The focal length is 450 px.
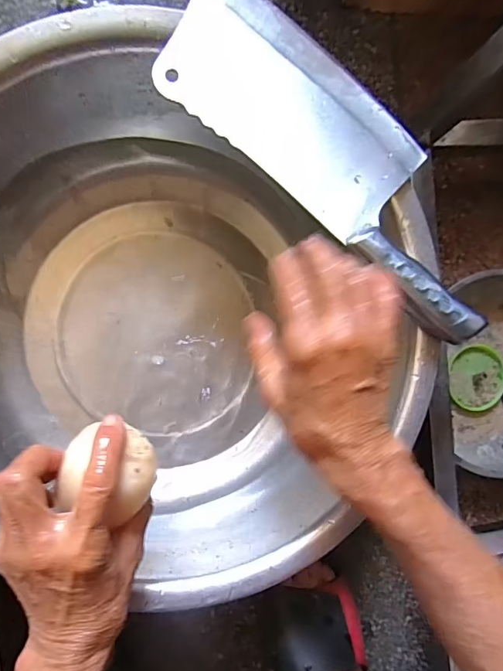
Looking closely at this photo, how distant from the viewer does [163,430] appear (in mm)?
431

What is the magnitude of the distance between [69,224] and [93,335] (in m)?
0.105

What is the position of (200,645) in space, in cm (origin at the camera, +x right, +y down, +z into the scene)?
(-5.4, 32.8, 43.0)

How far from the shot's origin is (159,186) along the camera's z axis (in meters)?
0.453

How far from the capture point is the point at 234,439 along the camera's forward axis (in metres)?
0.452

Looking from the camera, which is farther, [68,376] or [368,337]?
[68,376]

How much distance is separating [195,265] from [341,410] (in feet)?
0.795

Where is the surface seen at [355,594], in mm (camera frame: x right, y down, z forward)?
(114, 289, 474)

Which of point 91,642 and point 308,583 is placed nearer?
point 91,642

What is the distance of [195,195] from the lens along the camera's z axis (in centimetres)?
46.3

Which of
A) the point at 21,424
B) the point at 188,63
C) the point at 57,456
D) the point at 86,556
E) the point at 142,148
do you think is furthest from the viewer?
the point at 142,148

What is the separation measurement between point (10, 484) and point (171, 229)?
11.63 inches

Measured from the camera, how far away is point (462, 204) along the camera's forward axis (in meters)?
0.543

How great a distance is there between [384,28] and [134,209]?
33.4cm

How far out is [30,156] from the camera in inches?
15.17

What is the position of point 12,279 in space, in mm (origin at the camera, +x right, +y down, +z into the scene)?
(-220, -49, 406)

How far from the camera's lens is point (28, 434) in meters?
0.391

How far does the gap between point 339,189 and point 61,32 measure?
0.741 ft

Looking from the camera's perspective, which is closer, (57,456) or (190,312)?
(57,456)

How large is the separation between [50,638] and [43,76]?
0.395m

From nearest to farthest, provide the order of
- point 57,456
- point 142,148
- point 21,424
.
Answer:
point 57,456 < point 21,424 < point 142,148

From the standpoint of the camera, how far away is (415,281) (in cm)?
36.1

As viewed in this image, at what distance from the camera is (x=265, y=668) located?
0.447 metres
